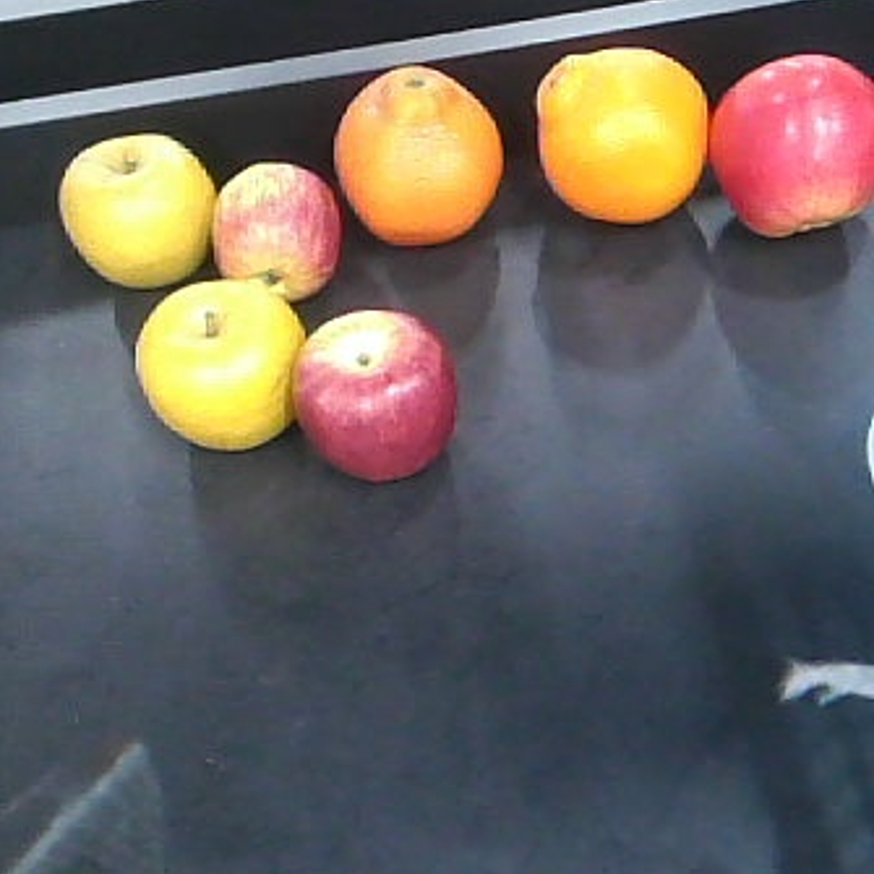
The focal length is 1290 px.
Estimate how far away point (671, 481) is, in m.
0.621
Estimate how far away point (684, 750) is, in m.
0.534
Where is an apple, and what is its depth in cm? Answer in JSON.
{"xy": [804, 126], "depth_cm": 65.3}
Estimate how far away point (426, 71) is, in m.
0.689
